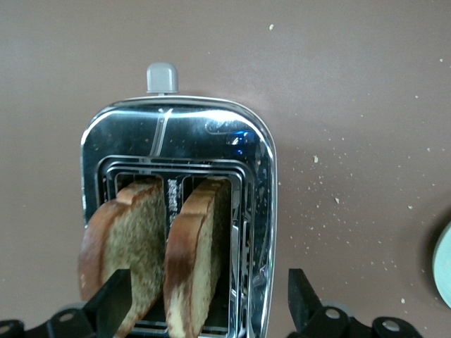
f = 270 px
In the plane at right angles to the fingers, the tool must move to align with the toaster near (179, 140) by 2.3 cm to the left and 8.2 cm up.
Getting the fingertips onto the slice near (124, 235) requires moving 6.1 cm to the left, 1.6 cm up and 2.5 cm forward.
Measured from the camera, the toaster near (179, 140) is 19.0 cm away.
